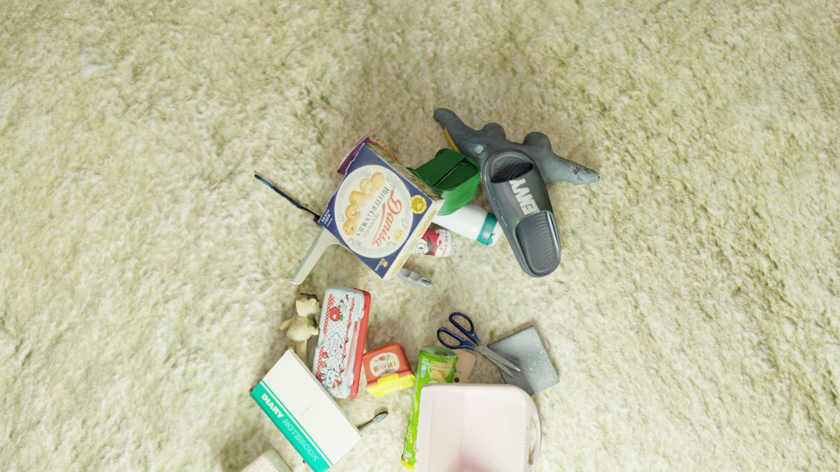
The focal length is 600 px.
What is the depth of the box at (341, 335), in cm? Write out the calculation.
Opposite edges: (348, 287), (333, 396)
Physical size across the line of sight ≈ 20.3 cm
Size in pixels = √((348 - 333)² + (396 - 287)²) = 110 px
Depth = focal length × physical size / size in pixels = 600 × 20.3 / 110 = 110.7 cm
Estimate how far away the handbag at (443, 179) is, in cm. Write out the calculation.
Opposite edges: (437, 153), (469, 202)
Physical size across the line of sight ≈ 11.1 cm
Size in pixels = √((469 - 437)² + (202 - 153)²) = 59 px
Depth = focal length × physical size / size in pixels = 600 × 11.1 / 59 = 112.9 cm
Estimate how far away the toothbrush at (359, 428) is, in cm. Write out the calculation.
Opposite edges: (302, 459), (388, 412)
Physical size across the line of sight ≈ 18.5 cm
Size in pixels = √((388 - 302)² + (459 - 412)²) = 98 px
Depth = focal length × physical size / size in pixels = 600 × 18.5 / 98 = 113.3 cm
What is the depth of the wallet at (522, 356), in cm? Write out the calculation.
Opposite edges: (509, 335), (537, 393)
Physical size across the line of sight ≈ 12.3 cm
Size in pixels = √((537 - 509)² + (393 - 335)²) = 64 px
Depth = focal length × physical size / size in pixels = 600 × 12.3 / 64 = 115.3 cm
